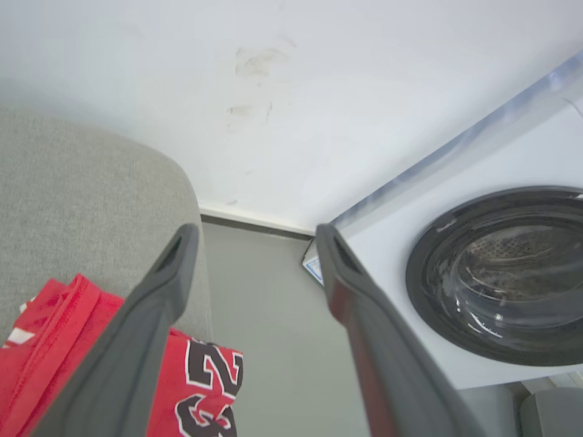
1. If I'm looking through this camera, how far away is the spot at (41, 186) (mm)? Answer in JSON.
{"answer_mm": 234}
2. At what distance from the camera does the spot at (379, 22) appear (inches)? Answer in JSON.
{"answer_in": 18.3}
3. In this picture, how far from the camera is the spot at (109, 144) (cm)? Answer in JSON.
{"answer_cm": 31.1}
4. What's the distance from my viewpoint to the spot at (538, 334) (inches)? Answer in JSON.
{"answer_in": 27.0}
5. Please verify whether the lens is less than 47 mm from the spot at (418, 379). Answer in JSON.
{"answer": false}
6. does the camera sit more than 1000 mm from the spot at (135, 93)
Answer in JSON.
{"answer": false}
